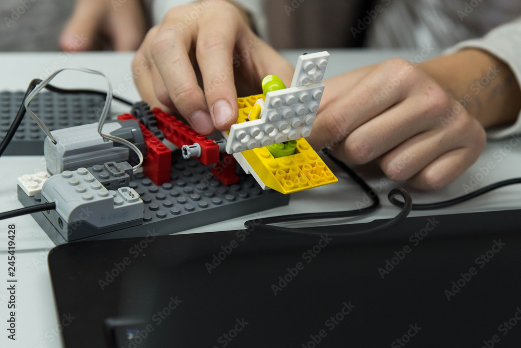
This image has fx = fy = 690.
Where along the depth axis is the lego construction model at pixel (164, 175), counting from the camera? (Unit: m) Approximately 0.383 m
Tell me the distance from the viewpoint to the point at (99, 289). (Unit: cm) Approximately 32.8 cm
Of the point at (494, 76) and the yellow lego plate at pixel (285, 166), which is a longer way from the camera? The point at (494, 76)
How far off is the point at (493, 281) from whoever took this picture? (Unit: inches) Approximately 14.4 in
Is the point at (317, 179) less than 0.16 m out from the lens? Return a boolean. False
